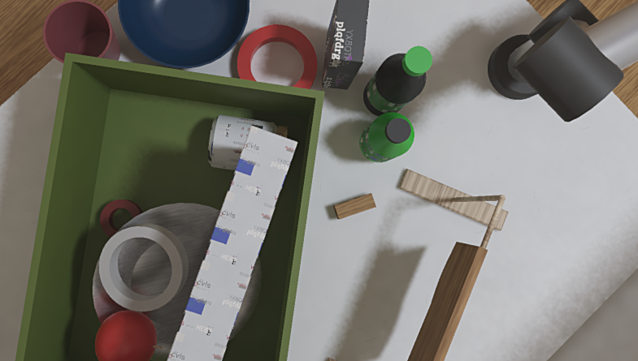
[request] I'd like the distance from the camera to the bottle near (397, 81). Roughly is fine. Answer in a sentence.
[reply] That's 75 cm.
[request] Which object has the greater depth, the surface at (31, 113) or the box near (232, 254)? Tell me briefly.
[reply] Probably the surface at (31, 113).
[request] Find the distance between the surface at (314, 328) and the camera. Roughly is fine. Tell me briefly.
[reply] Somewhere near 90 cm.
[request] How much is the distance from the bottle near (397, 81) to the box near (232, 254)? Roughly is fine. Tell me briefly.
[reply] Somewhere around 29 cm.
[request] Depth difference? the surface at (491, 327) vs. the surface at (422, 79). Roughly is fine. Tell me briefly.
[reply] Roughly 16 cm farther from the camera.
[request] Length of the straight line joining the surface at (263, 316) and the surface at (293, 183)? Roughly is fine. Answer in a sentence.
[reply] It comes to 19 cm.
